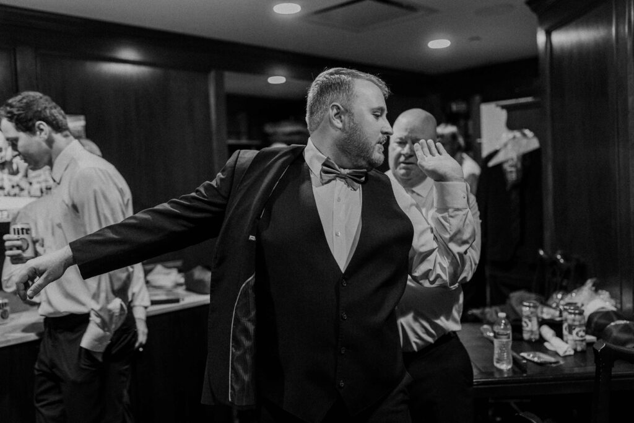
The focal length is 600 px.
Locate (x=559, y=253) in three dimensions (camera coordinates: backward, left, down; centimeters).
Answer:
(-328, -133, 23)

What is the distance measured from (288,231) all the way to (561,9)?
2.49 metres

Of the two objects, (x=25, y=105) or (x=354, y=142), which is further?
(x=25, y=105)

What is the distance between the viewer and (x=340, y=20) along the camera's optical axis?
12.2 feet

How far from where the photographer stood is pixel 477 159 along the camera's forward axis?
555cm

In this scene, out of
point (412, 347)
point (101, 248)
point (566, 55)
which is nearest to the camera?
point (101, 248)

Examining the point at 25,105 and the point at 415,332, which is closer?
the point at 415,332

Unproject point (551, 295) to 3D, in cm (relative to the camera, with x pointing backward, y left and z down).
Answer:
(-317, -125, 44)

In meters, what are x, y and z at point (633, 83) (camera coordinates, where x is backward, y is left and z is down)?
(-2.52, -1.34, -0.54)

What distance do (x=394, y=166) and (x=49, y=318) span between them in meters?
1.48

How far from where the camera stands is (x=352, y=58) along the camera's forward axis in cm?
496

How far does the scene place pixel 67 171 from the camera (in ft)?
7.70

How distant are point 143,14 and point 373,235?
99.1 inches

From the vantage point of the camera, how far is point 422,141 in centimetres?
170

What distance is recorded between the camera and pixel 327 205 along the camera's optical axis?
156 cm

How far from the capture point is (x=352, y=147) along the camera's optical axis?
1.59 metres

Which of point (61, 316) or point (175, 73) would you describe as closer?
point (61, 316)

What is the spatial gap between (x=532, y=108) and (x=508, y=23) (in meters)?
0.89

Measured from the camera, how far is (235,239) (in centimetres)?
144

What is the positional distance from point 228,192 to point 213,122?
2.75m

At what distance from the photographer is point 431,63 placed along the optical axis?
5297 millimetres

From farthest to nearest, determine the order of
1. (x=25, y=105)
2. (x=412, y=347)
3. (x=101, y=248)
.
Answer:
(x=25, y=105), (x=412, y=347), (x=101, y=248)

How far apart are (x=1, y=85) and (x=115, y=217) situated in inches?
56.6
